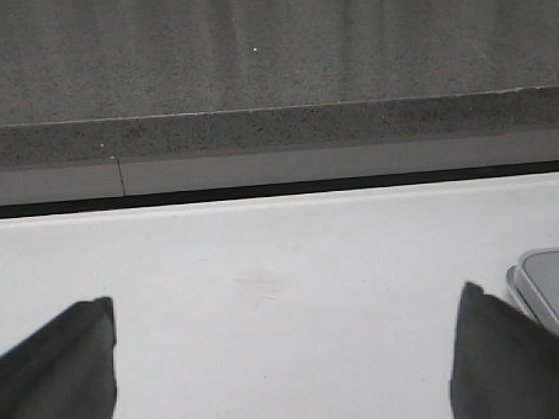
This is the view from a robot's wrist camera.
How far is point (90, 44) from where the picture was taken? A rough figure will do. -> 28 inches
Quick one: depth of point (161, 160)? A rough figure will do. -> 22 inches
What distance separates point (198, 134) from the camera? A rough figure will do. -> 22 inches
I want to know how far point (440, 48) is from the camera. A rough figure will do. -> 25 inches
